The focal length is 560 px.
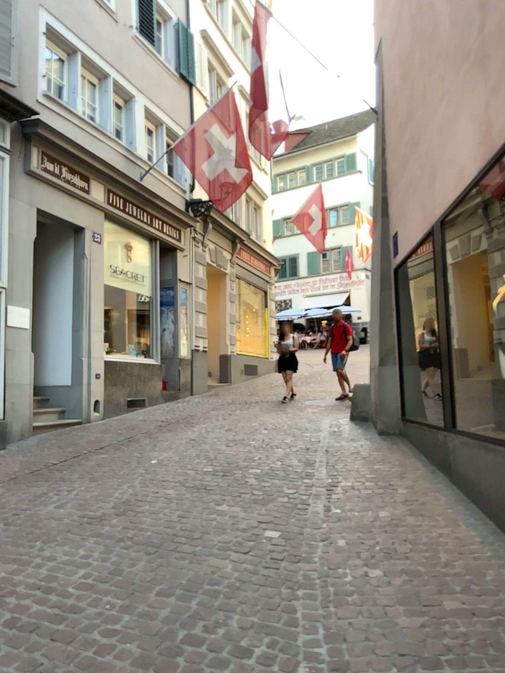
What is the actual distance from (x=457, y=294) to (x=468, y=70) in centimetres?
173

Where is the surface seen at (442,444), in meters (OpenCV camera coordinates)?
(1.65, 1.00, 4.84)

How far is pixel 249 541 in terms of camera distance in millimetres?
3457

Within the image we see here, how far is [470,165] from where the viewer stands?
398 cm

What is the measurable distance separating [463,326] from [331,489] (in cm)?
175

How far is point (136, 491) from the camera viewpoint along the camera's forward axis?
4434mm

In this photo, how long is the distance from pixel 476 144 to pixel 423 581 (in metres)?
2.90

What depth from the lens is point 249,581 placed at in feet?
9.61

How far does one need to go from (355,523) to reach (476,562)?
2.81 feet

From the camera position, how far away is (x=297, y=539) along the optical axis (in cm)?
351

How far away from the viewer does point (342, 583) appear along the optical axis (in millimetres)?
2902

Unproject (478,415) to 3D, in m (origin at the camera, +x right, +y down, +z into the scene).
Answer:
(1.78, 0.68, 4.37)

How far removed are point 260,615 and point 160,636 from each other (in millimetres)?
475

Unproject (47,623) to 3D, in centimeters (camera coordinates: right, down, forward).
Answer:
(-90, 130, 246)

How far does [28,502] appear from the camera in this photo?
13.6ft

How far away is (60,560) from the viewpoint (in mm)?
3115

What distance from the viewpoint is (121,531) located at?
358 centimetres
